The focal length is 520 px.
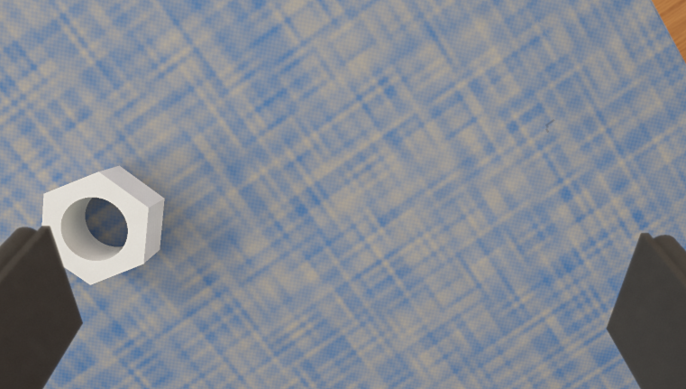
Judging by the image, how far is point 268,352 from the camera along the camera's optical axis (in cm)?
19.4

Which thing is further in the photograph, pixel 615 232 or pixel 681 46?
pixel 681 46

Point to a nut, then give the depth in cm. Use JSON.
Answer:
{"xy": [80, 239], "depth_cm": 17.7}

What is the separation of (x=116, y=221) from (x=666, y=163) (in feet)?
0.65

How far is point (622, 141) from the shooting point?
7.29 inches

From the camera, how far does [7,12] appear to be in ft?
0.56

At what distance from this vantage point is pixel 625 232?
19.1 cm

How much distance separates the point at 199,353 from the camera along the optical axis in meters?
0.19

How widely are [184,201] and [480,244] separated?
0.11 metres

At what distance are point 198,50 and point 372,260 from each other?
94 mm

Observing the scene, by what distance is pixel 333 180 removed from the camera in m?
0.18

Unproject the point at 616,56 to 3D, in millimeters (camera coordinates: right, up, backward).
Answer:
(95, 48, -180)

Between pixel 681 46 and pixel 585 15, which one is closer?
pixel 585 15

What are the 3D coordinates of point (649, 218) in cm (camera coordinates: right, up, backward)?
(11.3, -0.9, -19.0)

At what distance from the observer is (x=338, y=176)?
0.603 feet

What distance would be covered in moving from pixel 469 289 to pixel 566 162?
2.27 inches

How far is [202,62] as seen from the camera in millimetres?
176
